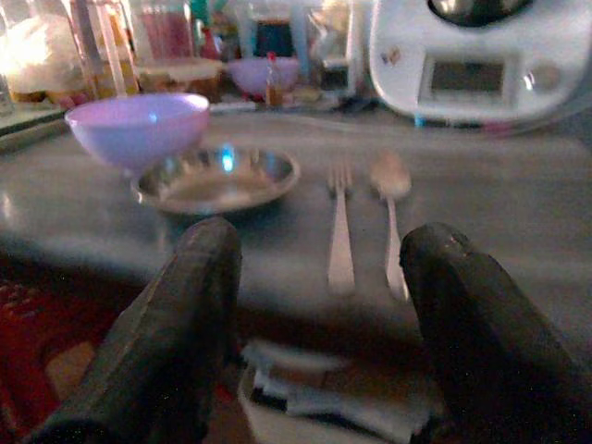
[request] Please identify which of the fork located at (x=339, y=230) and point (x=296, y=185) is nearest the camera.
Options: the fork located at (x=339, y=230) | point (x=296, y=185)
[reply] the fork located at (x=339, y=230)
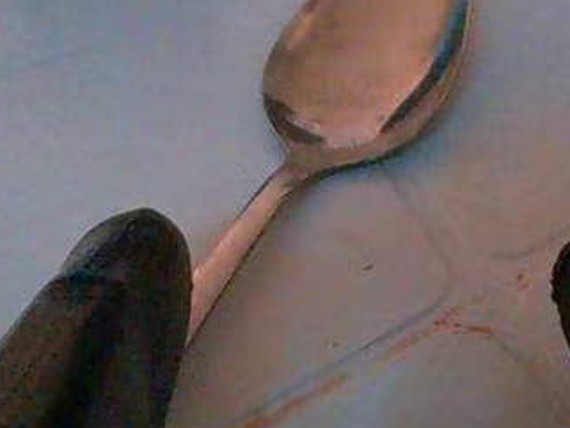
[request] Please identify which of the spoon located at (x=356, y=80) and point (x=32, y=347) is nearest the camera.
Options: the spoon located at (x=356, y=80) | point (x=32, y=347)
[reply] point (x=32, y=347)
